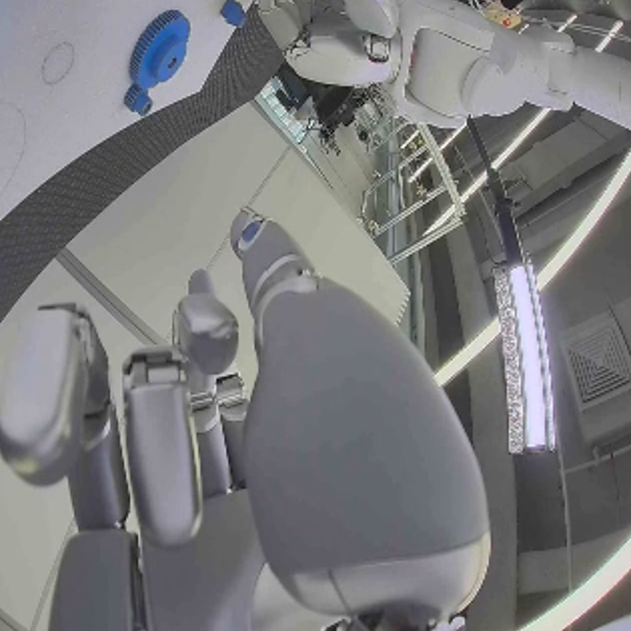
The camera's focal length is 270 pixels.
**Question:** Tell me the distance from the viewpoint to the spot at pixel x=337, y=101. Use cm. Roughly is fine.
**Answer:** Approximately 183 cm

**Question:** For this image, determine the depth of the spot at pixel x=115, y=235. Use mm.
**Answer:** Approximately 769 mm

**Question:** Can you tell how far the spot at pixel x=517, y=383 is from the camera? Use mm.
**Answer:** Approximately 554 mm

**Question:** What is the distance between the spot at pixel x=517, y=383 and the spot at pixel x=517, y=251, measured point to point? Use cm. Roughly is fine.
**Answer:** Approximately 28 cm

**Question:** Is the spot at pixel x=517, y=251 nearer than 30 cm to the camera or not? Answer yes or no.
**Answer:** No

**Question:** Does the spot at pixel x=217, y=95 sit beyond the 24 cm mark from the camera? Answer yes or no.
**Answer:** Yes

